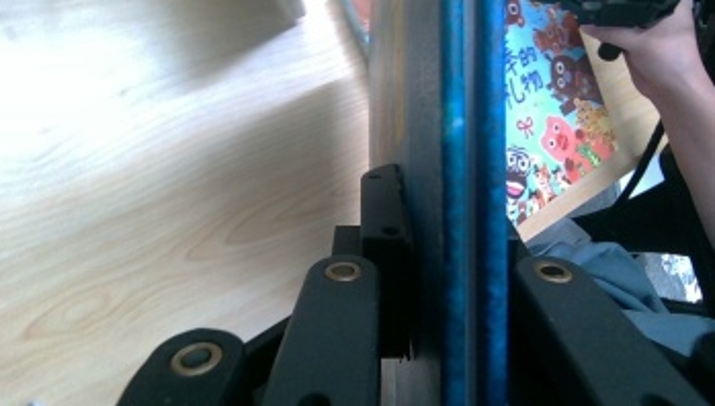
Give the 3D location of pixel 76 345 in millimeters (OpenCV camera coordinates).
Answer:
(-173, 88, 281)

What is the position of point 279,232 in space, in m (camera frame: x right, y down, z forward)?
(-0.058, 0.022, 0.340)

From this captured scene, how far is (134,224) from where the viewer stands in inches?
11.69

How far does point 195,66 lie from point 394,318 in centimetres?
28.6

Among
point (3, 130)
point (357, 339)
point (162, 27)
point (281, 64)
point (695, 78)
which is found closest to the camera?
point (357, 339)

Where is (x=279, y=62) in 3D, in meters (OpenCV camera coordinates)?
(-0.060, -0.109, 0.345)

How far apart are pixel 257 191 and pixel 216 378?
28.4 cm

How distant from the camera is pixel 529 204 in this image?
434mm

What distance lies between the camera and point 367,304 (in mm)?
67

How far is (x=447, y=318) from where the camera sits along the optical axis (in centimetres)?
6.5

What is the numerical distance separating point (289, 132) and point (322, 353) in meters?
0.302

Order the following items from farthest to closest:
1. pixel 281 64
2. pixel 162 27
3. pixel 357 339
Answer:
pixel 281 64 → pixel 162 27 → pixel 357 339

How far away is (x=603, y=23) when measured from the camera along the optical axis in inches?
16.03

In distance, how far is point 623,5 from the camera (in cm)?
38.2

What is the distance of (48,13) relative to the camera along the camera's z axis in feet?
0.917

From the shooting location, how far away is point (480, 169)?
0.206 feet

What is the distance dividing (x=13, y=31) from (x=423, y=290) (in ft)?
1.031

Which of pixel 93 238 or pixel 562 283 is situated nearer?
pixel 562 283

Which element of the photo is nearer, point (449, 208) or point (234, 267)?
point (449, 208)

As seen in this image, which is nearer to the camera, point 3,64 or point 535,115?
point 3,64

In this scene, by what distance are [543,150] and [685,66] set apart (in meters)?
0.150

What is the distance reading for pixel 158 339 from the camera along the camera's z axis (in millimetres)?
301

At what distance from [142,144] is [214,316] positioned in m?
0.127
